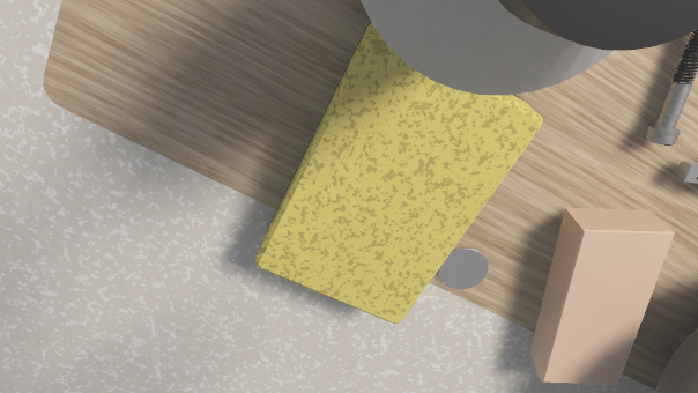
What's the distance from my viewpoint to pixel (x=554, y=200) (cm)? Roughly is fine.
roughly 22 cm
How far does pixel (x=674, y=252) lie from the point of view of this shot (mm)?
roughly 232 mm
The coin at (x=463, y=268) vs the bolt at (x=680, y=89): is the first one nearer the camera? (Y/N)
N
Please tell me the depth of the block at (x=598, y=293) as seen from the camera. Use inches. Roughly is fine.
roughly 9 in
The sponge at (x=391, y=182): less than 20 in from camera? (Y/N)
Y
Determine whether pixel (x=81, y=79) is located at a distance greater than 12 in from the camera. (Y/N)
N
